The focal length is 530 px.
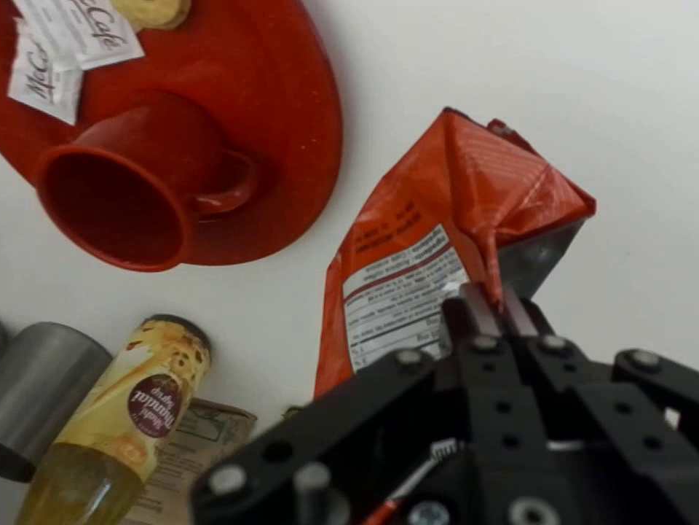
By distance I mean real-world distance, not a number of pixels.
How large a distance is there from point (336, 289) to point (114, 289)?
15.12 inches

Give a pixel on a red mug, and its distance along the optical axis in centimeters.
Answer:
[185, 157], 31.8 centimeters

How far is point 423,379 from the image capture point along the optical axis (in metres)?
0.114

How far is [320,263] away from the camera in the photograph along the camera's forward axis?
0.426 metres

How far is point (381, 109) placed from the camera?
1.078 ft

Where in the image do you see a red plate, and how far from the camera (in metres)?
(283, 88), 0.320 metres

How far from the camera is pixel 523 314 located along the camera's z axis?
0.144m

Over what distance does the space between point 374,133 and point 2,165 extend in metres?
0.304

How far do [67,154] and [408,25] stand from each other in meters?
0.199

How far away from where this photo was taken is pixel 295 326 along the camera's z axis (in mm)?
485

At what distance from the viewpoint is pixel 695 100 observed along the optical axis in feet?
0.919

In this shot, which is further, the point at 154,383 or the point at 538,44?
the point at 154,383

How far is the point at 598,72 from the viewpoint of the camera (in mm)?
283

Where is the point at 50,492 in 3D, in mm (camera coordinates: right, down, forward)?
(-217, 168, 406)

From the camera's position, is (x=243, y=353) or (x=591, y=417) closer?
(x=591, y=417)

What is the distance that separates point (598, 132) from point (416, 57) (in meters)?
0.115

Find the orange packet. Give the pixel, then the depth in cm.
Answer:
(421, 233), 17.5 cm

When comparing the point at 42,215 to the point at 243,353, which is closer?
the point at 42,215

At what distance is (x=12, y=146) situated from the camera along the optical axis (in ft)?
1.305

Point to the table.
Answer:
(684, 182)

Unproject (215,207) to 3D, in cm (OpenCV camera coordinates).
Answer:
(-7.9, -3.3, 32.3)
